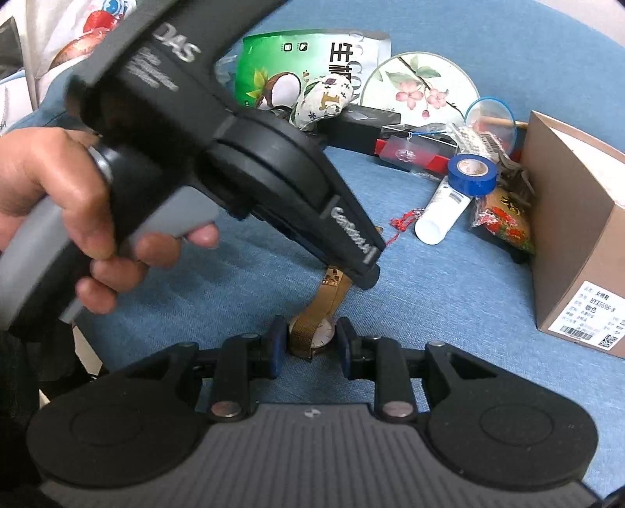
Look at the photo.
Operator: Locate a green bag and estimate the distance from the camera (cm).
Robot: (281, 70), 44.6 cm
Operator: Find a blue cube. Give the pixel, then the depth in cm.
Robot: Blue cube not visible
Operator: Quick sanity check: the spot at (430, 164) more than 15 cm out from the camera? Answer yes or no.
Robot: Yes
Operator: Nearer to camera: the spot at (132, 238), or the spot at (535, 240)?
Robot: spot at (132, 238)
